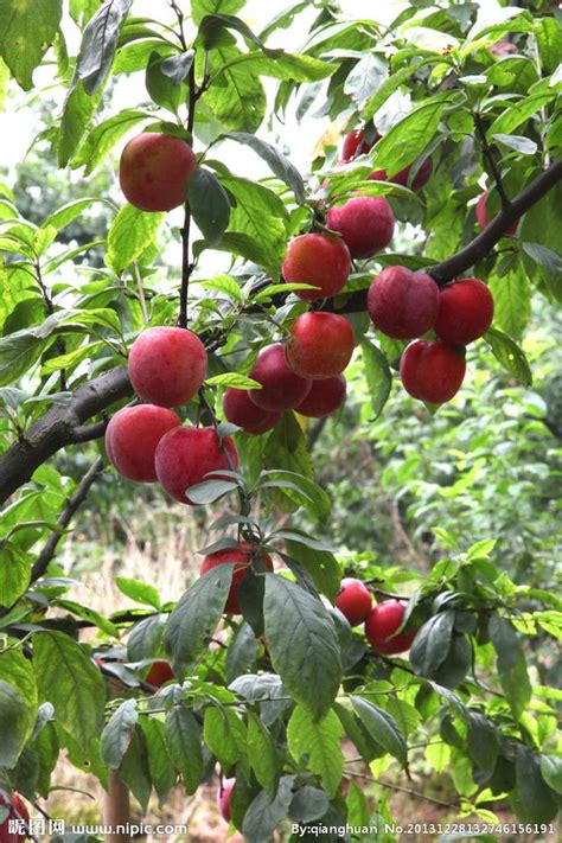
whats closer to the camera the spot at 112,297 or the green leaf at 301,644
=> green leaf at 301,644
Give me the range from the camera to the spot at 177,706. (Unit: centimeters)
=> 116.2
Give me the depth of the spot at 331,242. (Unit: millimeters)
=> 1046
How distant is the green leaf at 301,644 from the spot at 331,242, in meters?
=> 0.313
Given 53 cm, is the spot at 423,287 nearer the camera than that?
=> nope
